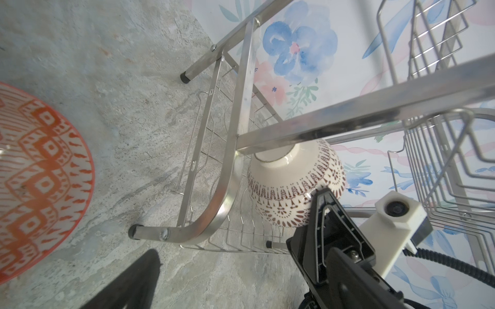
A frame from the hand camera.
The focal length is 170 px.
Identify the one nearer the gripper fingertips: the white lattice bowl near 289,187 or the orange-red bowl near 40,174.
The white lattice bowl — that one's closer.
